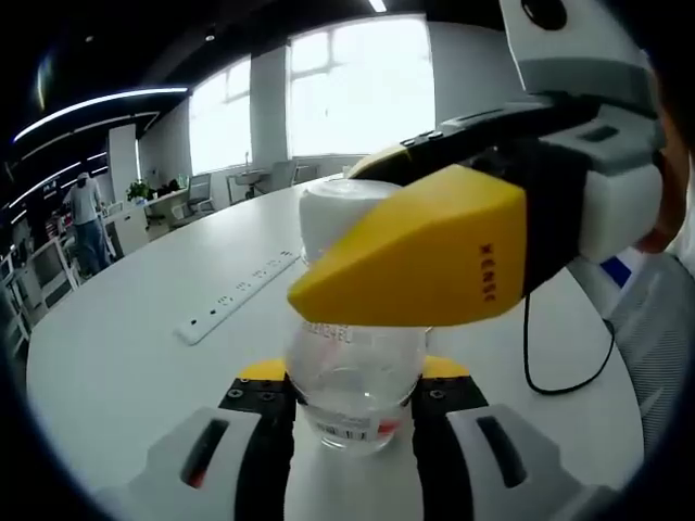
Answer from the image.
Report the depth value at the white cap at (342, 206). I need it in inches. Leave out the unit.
2.1
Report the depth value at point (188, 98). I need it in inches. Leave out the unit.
107.4
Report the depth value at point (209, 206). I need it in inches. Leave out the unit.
92.1
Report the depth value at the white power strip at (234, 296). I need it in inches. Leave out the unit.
11.9
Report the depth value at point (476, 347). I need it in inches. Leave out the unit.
8.2
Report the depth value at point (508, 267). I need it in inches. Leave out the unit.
1.7
